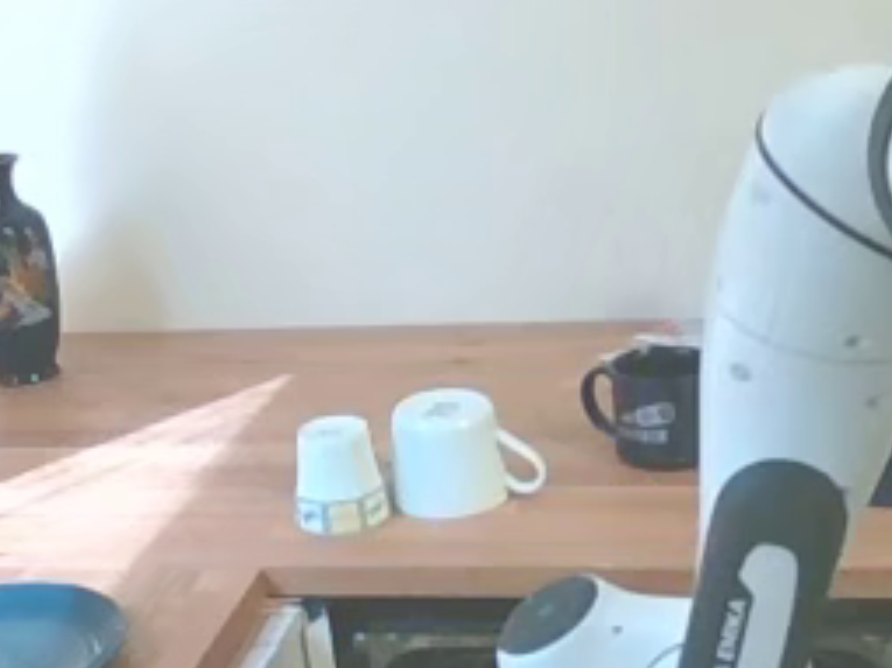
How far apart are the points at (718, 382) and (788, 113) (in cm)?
13.1
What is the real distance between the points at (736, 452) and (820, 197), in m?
0.13
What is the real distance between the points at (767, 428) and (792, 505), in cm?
3.8
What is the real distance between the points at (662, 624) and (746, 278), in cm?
23.3
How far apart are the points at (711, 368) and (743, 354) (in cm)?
2.9
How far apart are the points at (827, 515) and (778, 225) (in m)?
0.14
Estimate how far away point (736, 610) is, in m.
0.67
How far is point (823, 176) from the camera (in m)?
0.61
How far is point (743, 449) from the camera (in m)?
0.66
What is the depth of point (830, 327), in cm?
63.1
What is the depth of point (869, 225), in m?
0.61
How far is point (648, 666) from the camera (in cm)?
81.2
